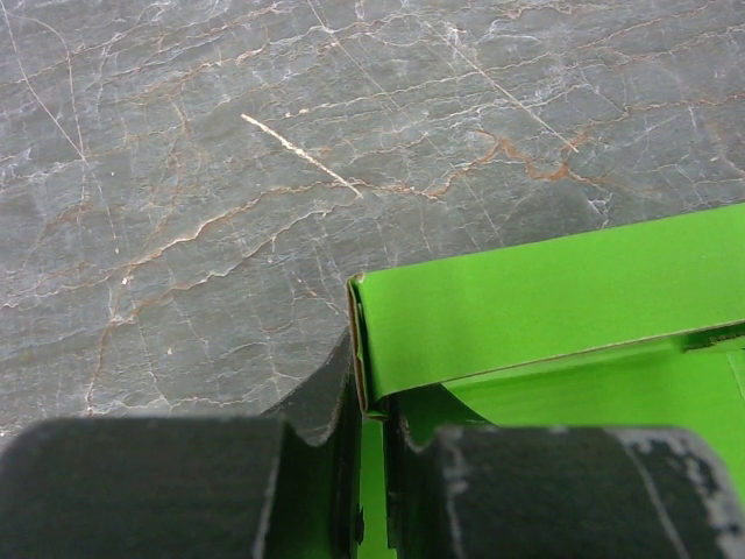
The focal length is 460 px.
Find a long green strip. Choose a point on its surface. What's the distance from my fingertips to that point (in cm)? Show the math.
Where the fingertips would meet: at (372, 340), depth ≈ 14.9 cm
Long green strip: at (505, 309), depth ≈ 8.4 cm
Ahead = object depth − fingertip depth = 8.4 − 14.9 = -6.5 cm
Right of the fingertips ≈ 2.6 cm
Down from the fingertips ≈ -1.4 cm
Total distance = √(ahead² + right² + down²) = √((-6.5)² + 2.6² + (-1.4)²) = 7.1 cm
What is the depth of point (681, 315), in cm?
8.0
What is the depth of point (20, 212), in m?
0.199
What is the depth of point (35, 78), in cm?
22.0
